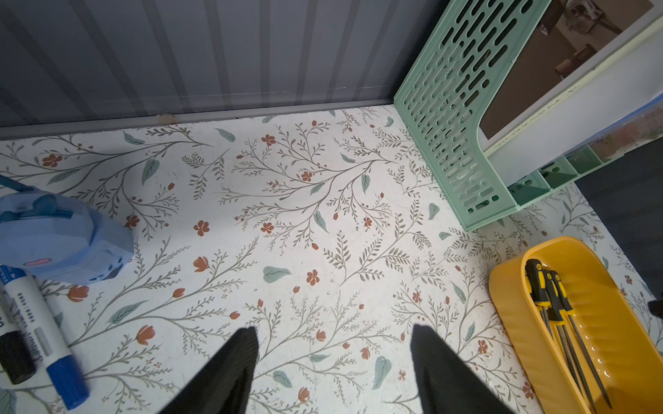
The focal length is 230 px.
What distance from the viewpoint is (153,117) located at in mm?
310

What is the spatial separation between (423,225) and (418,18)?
282 mm

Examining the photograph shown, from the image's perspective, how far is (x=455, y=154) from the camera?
346 millimetres

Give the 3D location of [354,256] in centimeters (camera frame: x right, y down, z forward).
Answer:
(3.1, 6.1, 30.4)

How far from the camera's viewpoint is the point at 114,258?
21.8 cm

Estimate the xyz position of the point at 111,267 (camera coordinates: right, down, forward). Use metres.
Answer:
(-0.209, 0.054, 0.220)

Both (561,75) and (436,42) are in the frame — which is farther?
(436,42)

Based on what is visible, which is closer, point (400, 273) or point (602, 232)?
point (400, 273)

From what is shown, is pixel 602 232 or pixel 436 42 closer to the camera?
pixel 436 42

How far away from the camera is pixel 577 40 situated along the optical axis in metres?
0.210

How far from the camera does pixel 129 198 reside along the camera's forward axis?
261mm

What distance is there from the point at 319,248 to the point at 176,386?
0.605 feet

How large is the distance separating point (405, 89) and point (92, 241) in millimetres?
440

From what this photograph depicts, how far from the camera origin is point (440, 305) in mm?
309

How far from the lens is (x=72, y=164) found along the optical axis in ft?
0.849

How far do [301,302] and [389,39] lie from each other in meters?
0.370

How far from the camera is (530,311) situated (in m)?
0.270

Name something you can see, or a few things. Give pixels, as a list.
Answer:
- blue-capped marker (39, 322)
